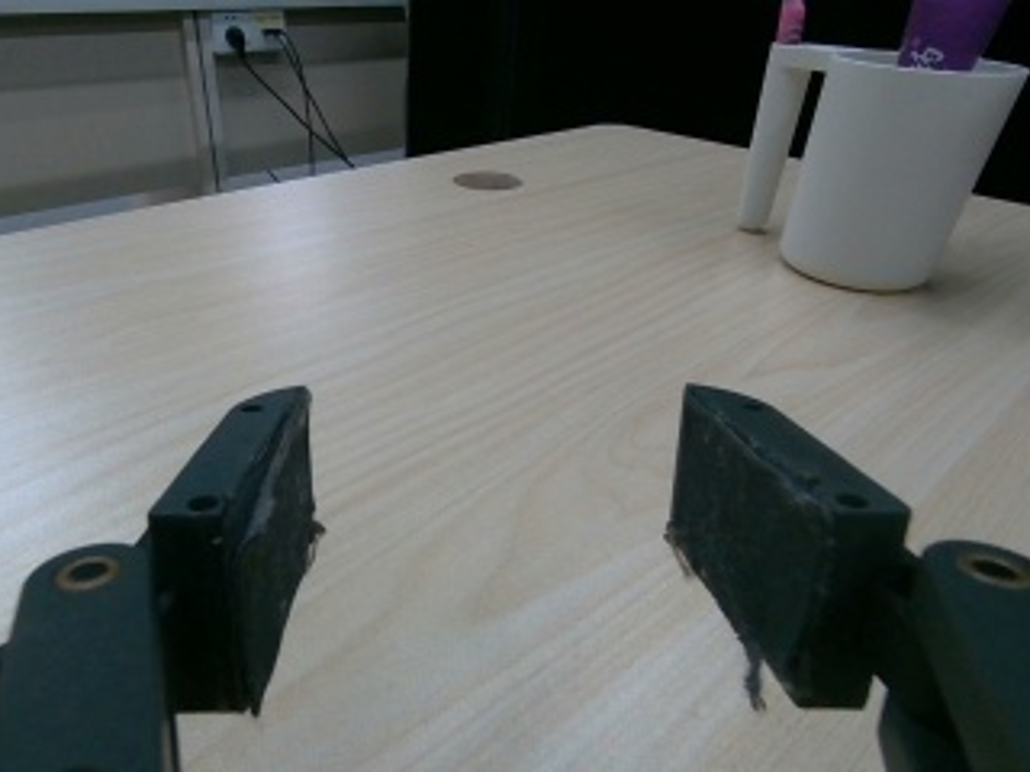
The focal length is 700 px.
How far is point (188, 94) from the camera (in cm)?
151.8
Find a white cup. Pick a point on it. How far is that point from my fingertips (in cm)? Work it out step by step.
Where the fingertips would meet: pixel (500, 432), depth ≈ 11.4 cm
White cup: pixel (909, 120), depth ≈ 28.9 cm
Ahead = object depth - fingertip depth = 28.9 - 11.4 = 17.5 cm
Right of the fingertips ≈ 18.6 cm
Down from the fingertips ≈ -11.9 cm
Total distance = √(ahead² + right² + down²) = √(17.5² + 18.6² + (-11.9)²) = 28.2 cm
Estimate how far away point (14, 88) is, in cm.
130.1
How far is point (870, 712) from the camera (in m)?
0.139
